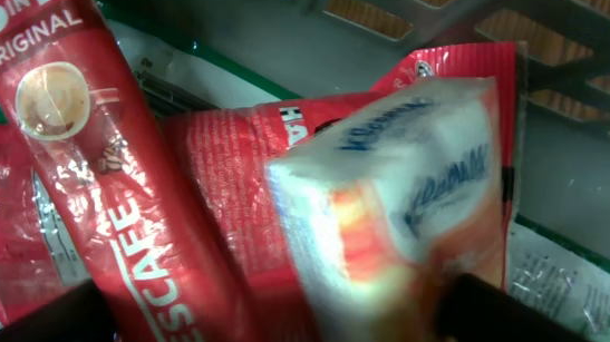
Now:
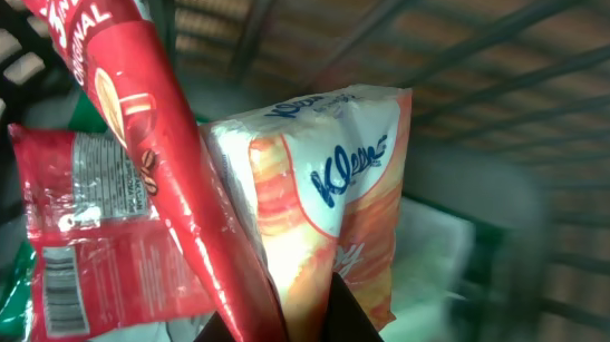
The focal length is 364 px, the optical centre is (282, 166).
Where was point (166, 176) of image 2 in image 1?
moved
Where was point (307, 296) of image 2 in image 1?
moved
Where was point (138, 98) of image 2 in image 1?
moved
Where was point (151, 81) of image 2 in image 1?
moved
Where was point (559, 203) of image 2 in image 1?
out of view
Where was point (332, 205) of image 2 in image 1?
moved
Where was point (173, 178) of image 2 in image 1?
moved
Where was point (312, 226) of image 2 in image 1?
moved
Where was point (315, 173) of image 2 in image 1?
moved
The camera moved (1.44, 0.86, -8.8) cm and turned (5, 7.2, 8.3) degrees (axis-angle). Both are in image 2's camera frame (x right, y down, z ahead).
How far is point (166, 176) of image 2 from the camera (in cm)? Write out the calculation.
Same point in image 1: it moved, so can't triangulate
Estimated depth ≈ 6.0 cm
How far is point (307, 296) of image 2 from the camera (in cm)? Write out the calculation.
Same point in image 1: it moved, so can't triangulate
Estimated depth ≈ 6.7 cm
